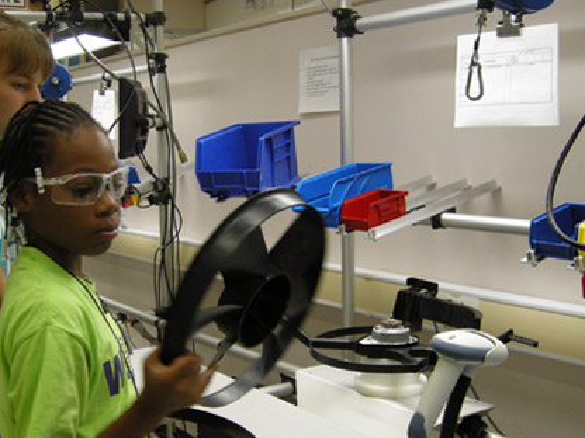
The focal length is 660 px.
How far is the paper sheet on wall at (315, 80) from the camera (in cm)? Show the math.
Edge pixels: (318, 47), (318, 113)
Real span ≈ 21.1 cm
Apparent span = 113 - 47 = 66 px
Depth = focal length * real span / apparent span = 660 * 21.1 / 66 = 211.0 cm
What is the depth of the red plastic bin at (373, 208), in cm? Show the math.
Edge pixels: (339, 218), (408, 194)
Real span ≈ 15.8 cm
Apparent span = sqrt((408 - 339)^2 + (218 - 194)^2) = 73 px
Depth = focal length * real span / apparent span = 660 * 15.8 / 73 = 142.8 cm
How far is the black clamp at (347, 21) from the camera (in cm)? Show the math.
Edge pixels: (347, 8), (347, 38)
Real span ≈ 8.0 cm
Apparent span = 38 - 8 = 30 px
Depth = focal length * real span / apparent span = 660 * 8.0 / 30 = 176.0 cm
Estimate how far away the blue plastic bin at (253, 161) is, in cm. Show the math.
Edge pixels: (194, 161), (297, 161)
Real span ≈ 30.6 cm
Apparent span = 297 - 194 = 103 px
Depth = focal length * real span / apparent span = 660 * 30.6 / 103 = 196.1 cm
